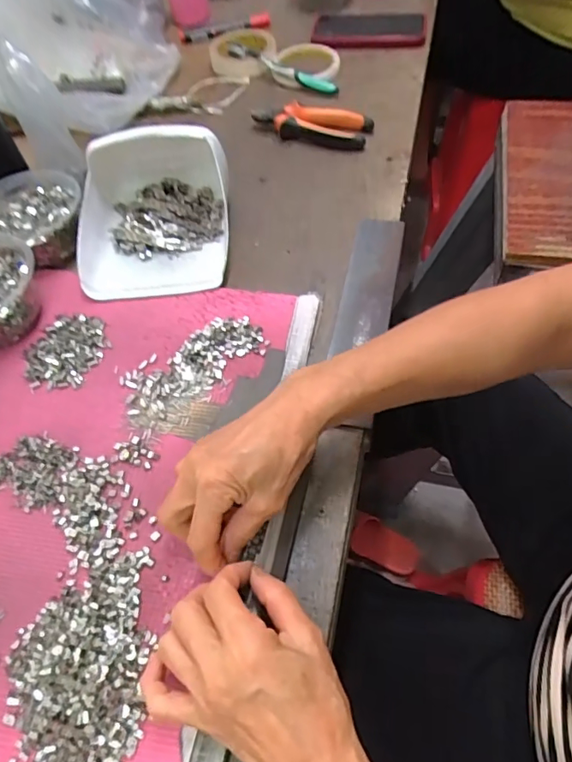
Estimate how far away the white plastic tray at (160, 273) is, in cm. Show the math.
Edges: (155, 124), (155, 297)
Physical span across the line of sight ≈ 17.8 cm
Span in the image = 297 - 124 = 173 px
Focal length ≈ 510 px
Distance from the camera = focal length · physical span / span in the image = 510 · 17.8 / 173 = 52.5 cm
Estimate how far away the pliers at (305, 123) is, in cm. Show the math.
Edges: (252, 112), (370, 134)
Physical span across the line of sight ≈ 15.0 cm
Span in the image = √((370 - 252)² + (134 - 112)²) = 120 px
Distance from the camera = focal length · physical span / span in the image = 510 · 15.0 / 120 = 63.8 cm
